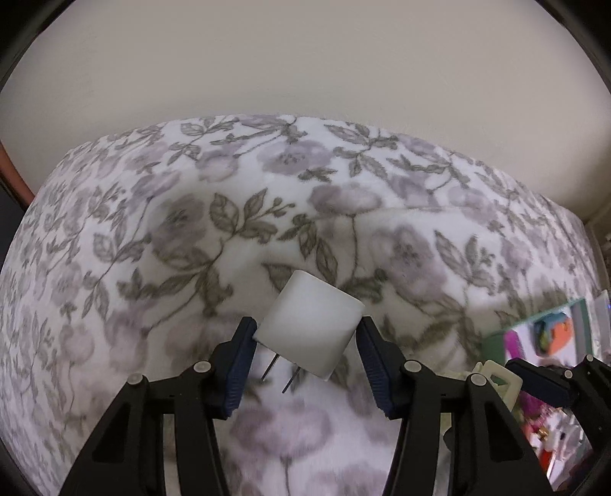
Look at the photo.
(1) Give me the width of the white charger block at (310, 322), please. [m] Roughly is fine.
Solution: 0.04
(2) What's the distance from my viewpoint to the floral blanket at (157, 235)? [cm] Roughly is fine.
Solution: 19
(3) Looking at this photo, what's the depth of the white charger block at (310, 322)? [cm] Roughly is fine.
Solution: 10
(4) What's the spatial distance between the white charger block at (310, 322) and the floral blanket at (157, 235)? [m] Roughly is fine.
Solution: 0.17
